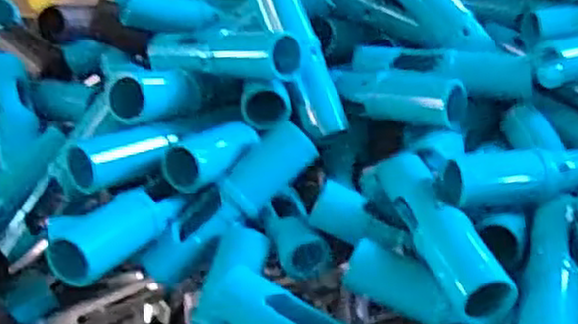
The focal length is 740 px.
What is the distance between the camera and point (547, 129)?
0.463 meters

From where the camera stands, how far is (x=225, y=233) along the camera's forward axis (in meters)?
0.442

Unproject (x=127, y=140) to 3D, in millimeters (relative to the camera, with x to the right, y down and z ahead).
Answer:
(-95, -12, 458)

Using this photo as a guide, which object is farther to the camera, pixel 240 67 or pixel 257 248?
pixel 240 67

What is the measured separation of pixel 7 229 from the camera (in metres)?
0.487

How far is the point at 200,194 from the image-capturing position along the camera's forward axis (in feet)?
1.471

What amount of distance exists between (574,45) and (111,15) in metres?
0.346

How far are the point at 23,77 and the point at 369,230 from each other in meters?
0.327

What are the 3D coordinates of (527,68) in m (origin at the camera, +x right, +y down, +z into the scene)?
(0.153, -0.061, 0.466)

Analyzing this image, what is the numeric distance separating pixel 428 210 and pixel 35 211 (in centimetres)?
25.5

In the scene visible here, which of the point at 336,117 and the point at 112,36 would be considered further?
the point at 112,36

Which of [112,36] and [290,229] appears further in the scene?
[112,36]

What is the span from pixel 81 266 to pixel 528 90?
28.5 cm

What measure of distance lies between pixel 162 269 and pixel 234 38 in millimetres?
157

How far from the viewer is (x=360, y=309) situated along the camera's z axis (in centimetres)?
42.2

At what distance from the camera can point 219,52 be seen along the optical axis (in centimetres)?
49.0

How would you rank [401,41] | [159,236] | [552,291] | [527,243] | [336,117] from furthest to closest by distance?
[401,41], [336,117], [159,236], [527,243], [552,291]

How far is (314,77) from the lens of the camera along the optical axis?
1.595 ft

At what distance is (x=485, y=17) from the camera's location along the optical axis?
553 millimetres

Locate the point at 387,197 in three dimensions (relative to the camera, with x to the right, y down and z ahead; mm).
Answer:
(58, 21, 432)

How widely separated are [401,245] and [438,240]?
34mm

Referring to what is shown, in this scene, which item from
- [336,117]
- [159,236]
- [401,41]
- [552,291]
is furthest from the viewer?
[401,41]

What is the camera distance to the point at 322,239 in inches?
16.93
